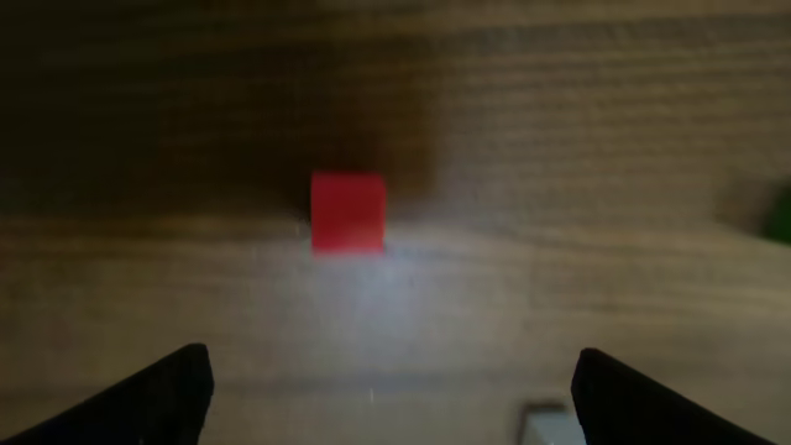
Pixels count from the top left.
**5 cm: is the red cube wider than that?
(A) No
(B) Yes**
(A) No

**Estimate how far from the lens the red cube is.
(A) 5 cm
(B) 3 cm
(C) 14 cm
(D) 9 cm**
(C) 14 cm

